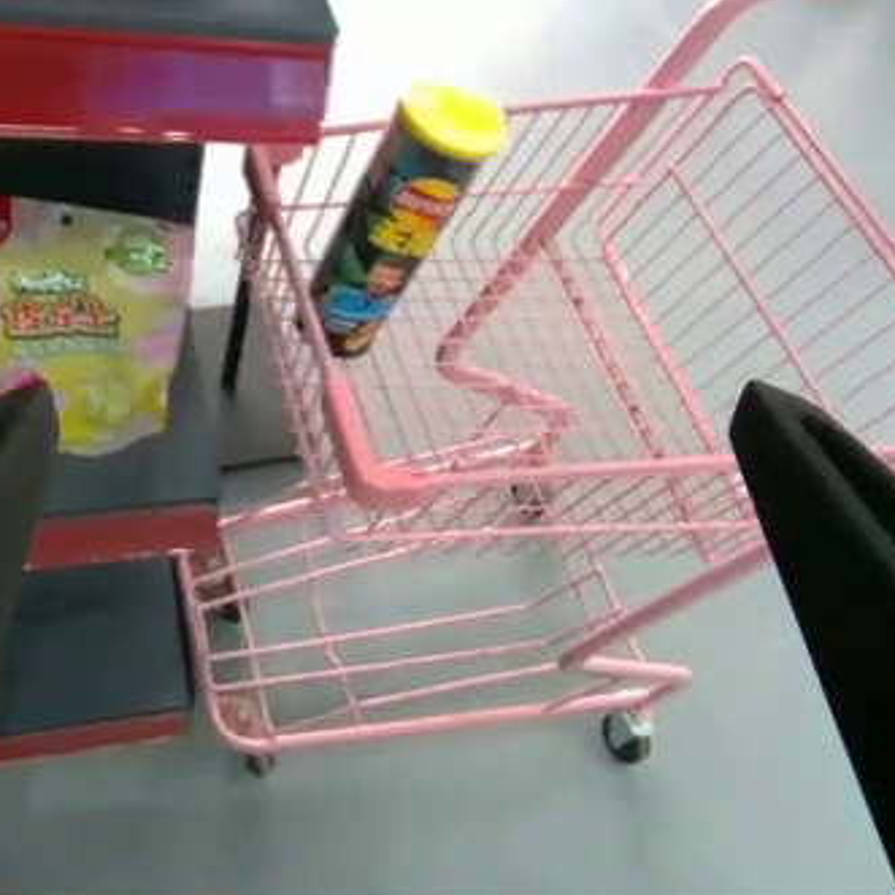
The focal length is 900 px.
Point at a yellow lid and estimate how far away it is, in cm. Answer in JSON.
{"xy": [455, 123], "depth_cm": 53.2}
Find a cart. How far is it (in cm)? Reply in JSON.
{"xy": [677, 309], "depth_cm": 172.9}
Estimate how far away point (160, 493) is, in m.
0.693
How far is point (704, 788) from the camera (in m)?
1.211
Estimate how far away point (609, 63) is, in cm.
222.1
